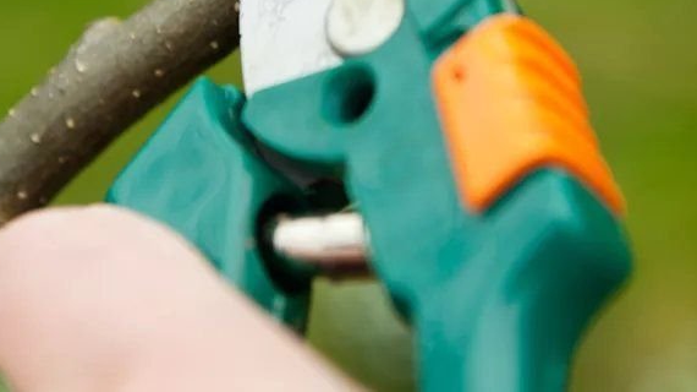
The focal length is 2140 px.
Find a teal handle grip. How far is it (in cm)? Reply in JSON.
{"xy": [215, 195], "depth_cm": 31.6}
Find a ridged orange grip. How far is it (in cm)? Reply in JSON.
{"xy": [516, 112], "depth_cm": 28.3}
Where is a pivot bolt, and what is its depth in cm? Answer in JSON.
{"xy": [365, 12], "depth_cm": 31.7}
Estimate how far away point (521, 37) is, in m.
0.290
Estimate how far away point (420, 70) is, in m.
0.303
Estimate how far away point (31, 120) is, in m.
0.386
